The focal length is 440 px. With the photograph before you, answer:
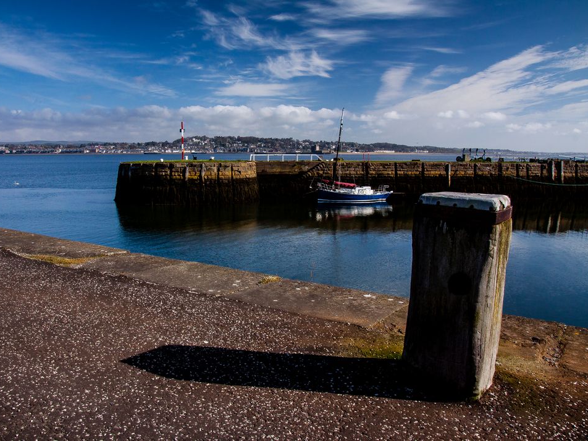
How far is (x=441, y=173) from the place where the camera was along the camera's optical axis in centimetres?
4098

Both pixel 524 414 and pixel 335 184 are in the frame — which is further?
pixel 335 184

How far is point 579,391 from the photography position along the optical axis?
3.45 meters

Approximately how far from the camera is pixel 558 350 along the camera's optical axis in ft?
14.0

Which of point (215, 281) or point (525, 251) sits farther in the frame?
point (525, 251)

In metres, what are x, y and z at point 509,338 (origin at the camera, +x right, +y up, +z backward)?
(2.25, -1.23, -4.56)

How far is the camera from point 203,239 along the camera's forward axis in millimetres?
22779

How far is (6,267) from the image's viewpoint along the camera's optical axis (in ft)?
23.9

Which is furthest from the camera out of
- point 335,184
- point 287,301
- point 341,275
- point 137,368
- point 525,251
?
point 335,184

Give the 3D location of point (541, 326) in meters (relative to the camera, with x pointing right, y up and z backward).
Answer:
(2.78, -1.19, -4.91)

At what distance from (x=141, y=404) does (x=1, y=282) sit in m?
4.53

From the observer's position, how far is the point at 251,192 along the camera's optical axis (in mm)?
39504

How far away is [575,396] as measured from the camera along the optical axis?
3.38 m

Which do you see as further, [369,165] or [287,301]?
[369,165]

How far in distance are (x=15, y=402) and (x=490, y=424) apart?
138 inches

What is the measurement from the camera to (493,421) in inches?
121

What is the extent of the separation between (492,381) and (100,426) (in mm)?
3014

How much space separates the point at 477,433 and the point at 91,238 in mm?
23987

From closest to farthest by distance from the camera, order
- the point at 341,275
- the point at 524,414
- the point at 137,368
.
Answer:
the point at 524,414 → the point at 137,368 → the point at 341,275

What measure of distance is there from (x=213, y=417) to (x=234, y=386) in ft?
1.38

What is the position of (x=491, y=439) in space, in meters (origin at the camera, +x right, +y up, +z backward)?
(1.30, -1.45, -2.89)

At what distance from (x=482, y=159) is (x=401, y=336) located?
45.1 metres

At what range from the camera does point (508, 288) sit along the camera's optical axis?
47.1 feet
